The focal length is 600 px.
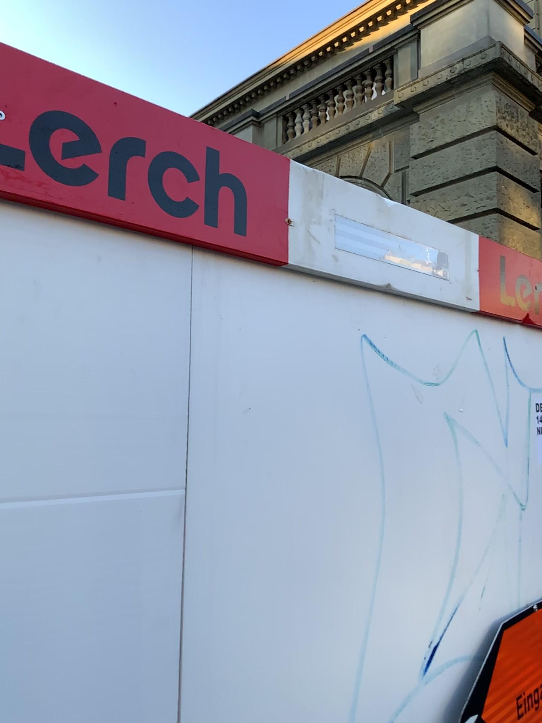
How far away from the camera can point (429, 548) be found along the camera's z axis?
1.01 meters

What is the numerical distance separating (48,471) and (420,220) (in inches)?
30.0

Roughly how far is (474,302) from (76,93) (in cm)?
79

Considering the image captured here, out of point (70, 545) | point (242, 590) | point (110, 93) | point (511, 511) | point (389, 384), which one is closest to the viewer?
point (70, 545)

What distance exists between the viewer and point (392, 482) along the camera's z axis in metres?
0.95

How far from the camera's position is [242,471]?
30.1 inches

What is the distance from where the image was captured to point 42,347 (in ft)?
1.98

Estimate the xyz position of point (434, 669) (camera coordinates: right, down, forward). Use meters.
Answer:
(0.27, 0.53, 1.00)

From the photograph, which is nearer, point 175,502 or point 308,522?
point 175,502

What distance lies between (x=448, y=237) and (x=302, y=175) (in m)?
0.38

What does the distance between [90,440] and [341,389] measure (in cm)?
40

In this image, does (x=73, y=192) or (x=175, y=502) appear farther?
(x=175, y=502)

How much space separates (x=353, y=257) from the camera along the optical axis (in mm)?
909

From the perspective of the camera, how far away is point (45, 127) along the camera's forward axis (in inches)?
23.5

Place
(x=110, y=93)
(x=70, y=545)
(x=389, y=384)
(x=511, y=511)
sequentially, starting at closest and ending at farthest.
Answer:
(x=70, y=545) < (x=110, y=93) < (x=389, y=384) < (x=511, y=511)

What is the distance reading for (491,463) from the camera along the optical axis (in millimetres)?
1194

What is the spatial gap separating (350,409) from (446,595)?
40 cm

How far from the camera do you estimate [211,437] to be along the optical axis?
2.40ft

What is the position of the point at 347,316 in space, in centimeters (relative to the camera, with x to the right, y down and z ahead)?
(12, -6, 92)

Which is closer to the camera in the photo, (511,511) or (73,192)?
(73,192)

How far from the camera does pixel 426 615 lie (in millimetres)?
1000

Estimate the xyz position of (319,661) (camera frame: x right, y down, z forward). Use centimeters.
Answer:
(7, 43, 83)

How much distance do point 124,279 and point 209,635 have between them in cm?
43
